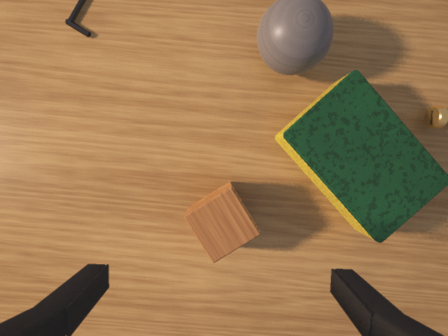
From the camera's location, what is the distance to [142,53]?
239mm

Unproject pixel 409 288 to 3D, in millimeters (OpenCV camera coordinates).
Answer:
(169, 110, 253)

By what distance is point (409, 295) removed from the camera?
253mm

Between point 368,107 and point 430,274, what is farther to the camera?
point 430,274

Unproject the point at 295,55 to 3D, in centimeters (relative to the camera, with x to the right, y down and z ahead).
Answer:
(5.0, -7.9, 19.5)

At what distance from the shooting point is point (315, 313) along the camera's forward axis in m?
0.253

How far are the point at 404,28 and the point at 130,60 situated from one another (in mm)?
240

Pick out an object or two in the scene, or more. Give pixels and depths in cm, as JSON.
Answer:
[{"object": "hex key", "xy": [73, 18], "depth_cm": 23.4}, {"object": "block", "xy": [222, 222], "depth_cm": 20.5}, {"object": "ball", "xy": [295, 35], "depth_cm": 18.7}, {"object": "sponge", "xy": [362, 157], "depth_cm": 20.8}]

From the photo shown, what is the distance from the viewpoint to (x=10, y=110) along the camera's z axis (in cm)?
24.0

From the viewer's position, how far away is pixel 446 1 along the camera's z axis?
0.241m

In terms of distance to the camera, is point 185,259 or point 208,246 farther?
point 185,259

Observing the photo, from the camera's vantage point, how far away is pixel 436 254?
25.1 cm

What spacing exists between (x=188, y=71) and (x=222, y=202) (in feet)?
0.391

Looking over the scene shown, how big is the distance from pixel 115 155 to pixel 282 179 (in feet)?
0.489

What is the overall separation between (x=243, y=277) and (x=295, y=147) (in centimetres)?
12.7

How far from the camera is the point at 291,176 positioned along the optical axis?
0.246 m

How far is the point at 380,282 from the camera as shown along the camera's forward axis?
0.252 m
